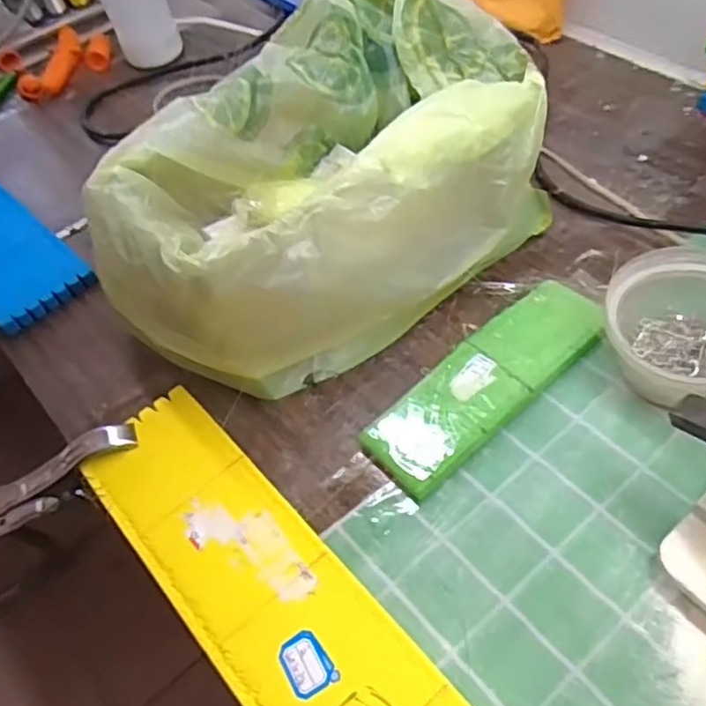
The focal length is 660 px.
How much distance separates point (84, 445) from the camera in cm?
42.4

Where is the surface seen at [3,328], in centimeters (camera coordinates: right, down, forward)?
(-26.1, -1.7, 51.6)

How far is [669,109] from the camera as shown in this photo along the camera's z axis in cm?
56.7

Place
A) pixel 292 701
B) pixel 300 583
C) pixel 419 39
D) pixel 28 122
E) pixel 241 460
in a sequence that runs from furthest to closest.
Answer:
pixel 28 122 > pixel 419 39 > pixel 241 460 > pixel 300 583 > pixel 292 701

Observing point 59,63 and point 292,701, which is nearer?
point 292,701

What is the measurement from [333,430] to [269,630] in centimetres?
13.1

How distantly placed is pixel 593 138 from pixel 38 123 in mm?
566

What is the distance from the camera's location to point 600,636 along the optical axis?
320 mm

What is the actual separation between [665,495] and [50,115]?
709 millimetres

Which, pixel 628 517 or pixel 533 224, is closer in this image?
pixel 628 517

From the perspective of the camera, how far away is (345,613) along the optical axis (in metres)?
0.337

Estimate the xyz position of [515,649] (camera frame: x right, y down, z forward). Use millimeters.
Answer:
(82, 151, 323)

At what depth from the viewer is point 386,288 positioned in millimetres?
438

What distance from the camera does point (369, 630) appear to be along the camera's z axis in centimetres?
33.0

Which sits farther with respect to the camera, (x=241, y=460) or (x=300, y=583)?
(x=241, y=460)

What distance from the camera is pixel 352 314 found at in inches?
17.26

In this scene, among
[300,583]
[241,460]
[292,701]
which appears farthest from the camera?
[241,460]

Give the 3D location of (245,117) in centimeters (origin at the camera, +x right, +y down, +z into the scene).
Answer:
(-7.2, -15.9, 46.7)

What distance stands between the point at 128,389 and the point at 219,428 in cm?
9.0

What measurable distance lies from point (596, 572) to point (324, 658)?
150 mm

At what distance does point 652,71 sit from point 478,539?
0.485 meters

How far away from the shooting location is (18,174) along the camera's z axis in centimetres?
73.7

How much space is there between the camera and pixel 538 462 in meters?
0.387
